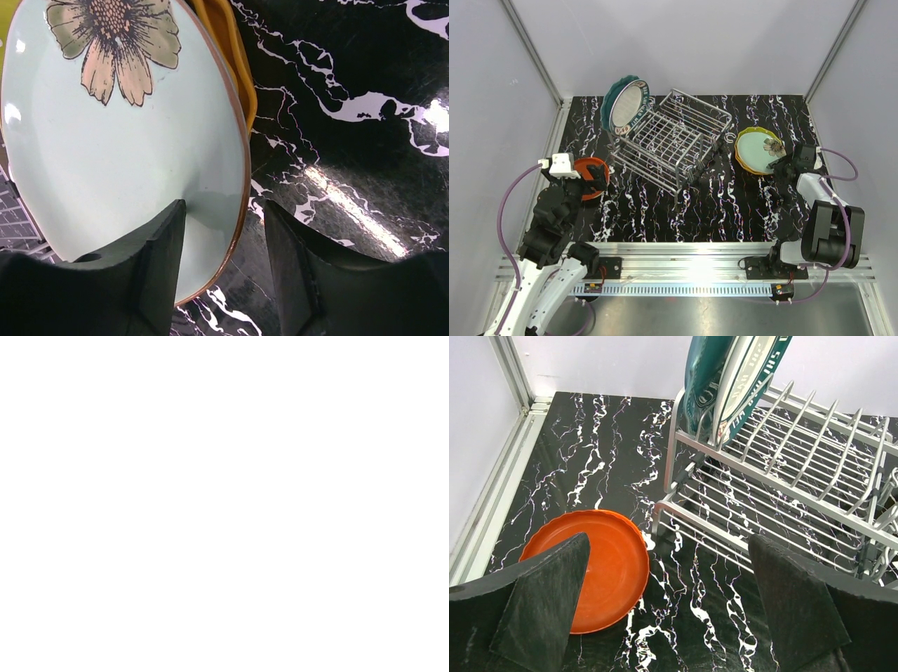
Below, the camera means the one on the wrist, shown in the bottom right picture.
### need to line the fingers up with the red-orange plate at 599,567, which way, left or right? Reply in plain English.
Left, as far as I can tell.

### Find the distance between the dish rack at 786,490 and the camera. No need to be exact. Reply in plain English.
Roughly 28 cm from the viewpoint.

### gripper to the dish rack at 786,490: go left or go right? Reply in plain English.
Confirmed: right.

### How much further along its pointing direction must the tool tip go to reach the level of the red-orange plate at 599,567? No need to be exact. Reply in plain English.
11 cm from the fingertips.

